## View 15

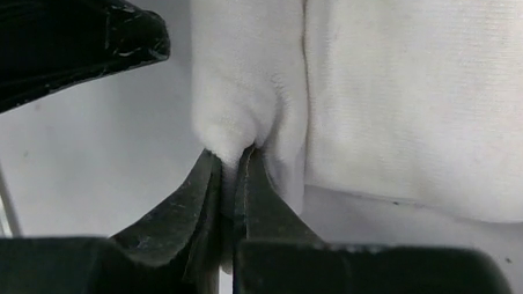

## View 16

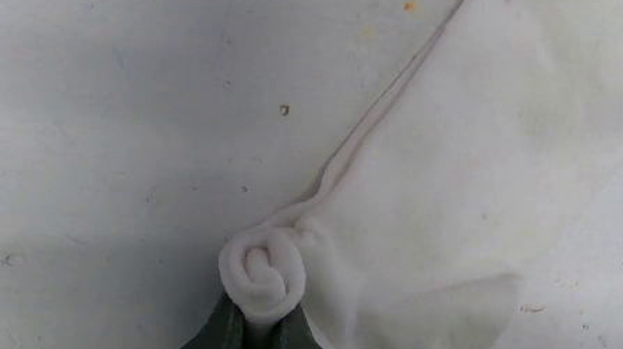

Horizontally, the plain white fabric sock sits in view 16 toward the right.
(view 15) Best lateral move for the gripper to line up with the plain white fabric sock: right.
